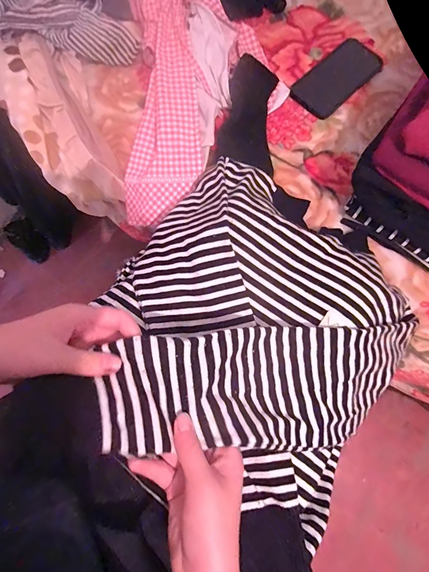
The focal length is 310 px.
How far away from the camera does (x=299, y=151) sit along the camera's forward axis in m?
0.489

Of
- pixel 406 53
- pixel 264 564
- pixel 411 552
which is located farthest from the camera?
pixel 411 552

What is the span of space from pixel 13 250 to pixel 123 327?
1072 millimetres

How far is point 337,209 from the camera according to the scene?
1.556 feet

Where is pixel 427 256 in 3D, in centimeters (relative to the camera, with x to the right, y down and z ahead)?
(28.8, -4.0, 42.5)

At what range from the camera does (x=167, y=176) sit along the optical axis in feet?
1.593

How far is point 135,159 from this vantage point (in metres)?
0.502

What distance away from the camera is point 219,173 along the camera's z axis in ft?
1.398

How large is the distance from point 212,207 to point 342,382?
257mm

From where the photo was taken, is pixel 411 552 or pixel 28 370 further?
pixel 411 552

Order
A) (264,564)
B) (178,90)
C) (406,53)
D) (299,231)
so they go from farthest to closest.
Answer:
(406,53) > (178,90) > (299,231) > (264,564)

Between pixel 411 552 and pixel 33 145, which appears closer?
pixel 33 145

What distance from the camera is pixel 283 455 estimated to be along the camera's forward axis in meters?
0.322

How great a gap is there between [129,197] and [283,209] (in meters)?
0.245

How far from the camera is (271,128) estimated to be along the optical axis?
497 millimetres

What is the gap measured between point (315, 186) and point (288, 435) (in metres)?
0.349

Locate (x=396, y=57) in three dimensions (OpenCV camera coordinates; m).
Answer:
(0.322, -0.403, 0.555)

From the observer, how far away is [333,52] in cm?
54.2

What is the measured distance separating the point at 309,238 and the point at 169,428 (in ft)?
0.878

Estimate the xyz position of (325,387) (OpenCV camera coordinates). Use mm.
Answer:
(120, 109, 338)

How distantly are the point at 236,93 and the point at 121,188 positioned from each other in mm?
236

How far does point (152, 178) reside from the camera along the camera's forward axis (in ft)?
1.570

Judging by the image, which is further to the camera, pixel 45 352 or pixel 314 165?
pixel 314 165
